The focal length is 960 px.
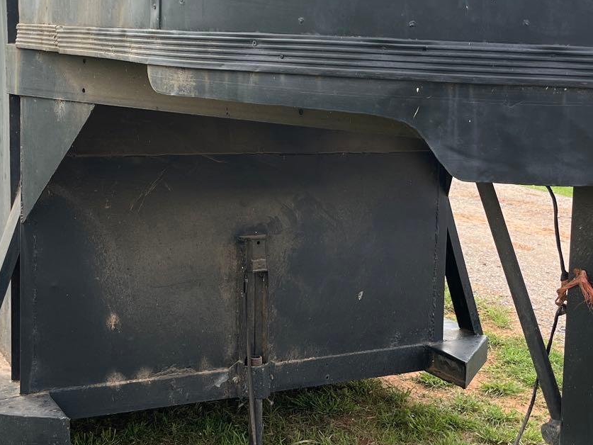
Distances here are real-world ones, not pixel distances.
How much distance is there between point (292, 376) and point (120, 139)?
139 centimetres

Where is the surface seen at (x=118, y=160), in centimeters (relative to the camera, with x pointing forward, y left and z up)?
(398, 74, 26)

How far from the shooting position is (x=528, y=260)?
31.7 feet

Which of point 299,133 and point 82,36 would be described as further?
point 299,133

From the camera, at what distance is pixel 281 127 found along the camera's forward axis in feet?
13.7

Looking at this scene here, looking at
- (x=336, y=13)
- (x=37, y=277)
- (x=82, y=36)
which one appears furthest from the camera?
(x=37, y=277)

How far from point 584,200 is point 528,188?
12889 mm

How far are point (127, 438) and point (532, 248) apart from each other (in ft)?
21.3

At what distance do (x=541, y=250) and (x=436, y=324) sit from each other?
5.60 meters

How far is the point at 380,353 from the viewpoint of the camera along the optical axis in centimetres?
477

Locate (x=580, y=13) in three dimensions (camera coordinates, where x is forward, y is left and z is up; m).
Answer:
(2.28, -0.67, 0.50)

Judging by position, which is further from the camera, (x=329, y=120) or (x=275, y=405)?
(x=275, y=405)

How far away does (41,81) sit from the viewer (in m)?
3.72

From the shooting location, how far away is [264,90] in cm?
253

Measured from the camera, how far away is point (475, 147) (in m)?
2.36

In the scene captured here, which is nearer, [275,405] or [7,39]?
[7,39]

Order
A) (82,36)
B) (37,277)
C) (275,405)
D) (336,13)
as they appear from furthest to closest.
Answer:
(275,405), (37,277), (82,36), (336,13)

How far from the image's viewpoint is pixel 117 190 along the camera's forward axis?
13.2 feet

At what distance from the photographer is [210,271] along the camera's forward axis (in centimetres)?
431

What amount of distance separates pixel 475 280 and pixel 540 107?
652cm

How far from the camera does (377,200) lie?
465cm

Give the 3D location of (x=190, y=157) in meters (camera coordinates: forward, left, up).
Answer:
(4.13, 0.45, 0.28)

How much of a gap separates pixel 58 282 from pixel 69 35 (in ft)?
3.66
